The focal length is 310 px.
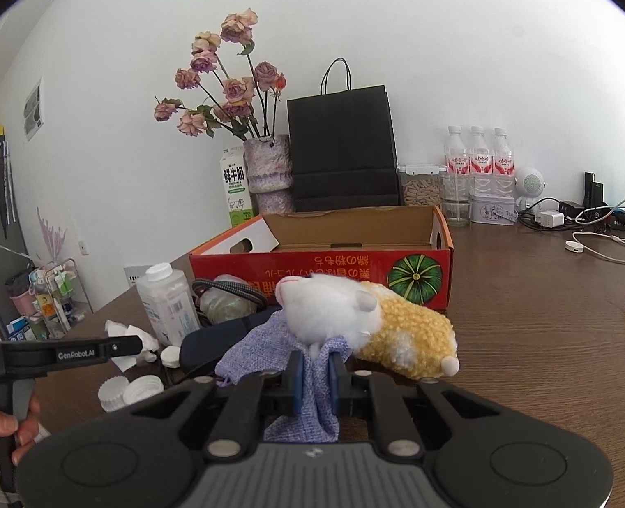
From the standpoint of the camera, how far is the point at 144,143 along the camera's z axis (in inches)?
39.85

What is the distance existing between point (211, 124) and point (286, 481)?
82.9 centimetres

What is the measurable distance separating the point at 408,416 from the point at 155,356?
303 millimetres

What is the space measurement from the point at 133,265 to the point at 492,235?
139.5cm

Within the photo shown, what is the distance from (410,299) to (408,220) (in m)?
0.23

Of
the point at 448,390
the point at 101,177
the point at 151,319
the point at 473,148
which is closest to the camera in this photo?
the point at 448,390

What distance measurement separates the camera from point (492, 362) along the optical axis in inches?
8.69

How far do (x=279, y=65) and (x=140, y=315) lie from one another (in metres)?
0.76

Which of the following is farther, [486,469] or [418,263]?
[418,263]

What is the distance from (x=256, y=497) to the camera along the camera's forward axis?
0.124 ft

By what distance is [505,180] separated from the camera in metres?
0.64

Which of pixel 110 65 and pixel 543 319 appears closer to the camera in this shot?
pixel 543 319

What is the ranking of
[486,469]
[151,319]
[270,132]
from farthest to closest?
[270,132], [151,319], [486,469]

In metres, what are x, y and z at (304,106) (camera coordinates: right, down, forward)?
(-0.021, -0.369, 0.703)

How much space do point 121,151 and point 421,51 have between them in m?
1.17

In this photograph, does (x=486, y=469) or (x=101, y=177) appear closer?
(x=486, y=469)

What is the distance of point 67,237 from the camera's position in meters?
1.42

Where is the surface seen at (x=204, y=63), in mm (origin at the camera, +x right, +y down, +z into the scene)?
(-247, -447, 576)

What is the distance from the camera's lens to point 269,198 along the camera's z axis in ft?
2.66

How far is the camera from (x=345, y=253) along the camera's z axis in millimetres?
323

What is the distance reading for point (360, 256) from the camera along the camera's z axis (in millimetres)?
319

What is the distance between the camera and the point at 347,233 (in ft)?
1.83

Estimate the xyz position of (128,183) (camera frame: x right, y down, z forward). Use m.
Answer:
(-0.772, -0.316, 1.104)
